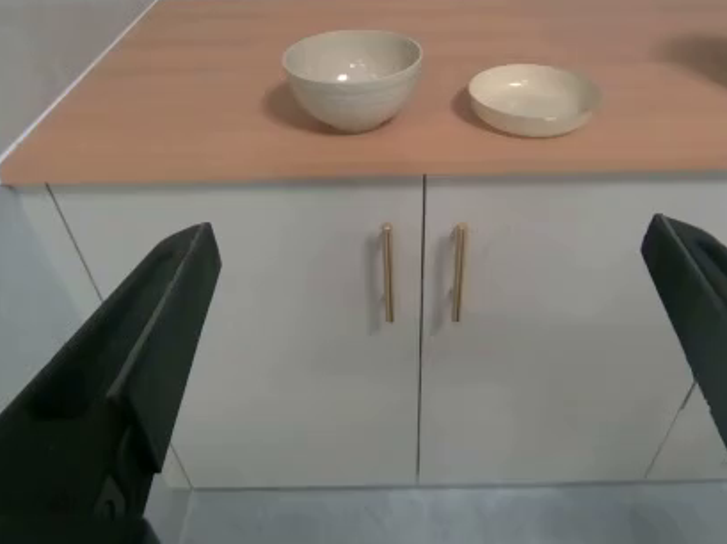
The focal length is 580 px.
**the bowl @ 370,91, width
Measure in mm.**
Somewhere near 118 mm.

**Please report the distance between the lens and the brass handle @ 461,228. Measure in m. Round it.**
Close to 0.61 m.

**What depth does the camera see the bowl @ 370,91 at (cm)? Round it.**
That's 53 cm.

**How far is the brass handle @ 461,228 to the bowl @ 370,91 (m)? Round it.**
Somewhere around 0.17 m.

